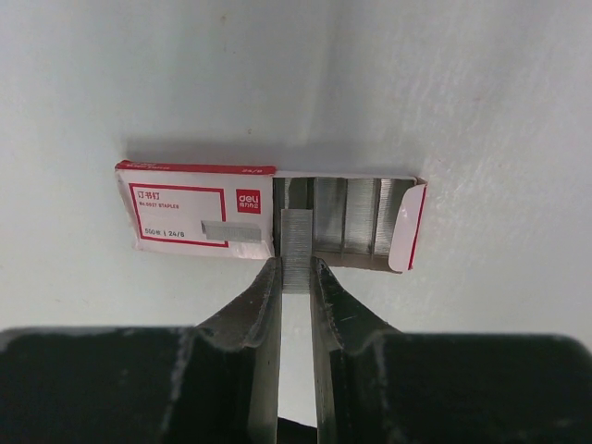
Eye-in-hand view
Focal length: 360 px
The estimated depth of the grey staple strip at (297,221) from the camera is 14.6 centimeters.
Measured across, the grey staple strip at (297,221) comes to 1.3 centimeters.
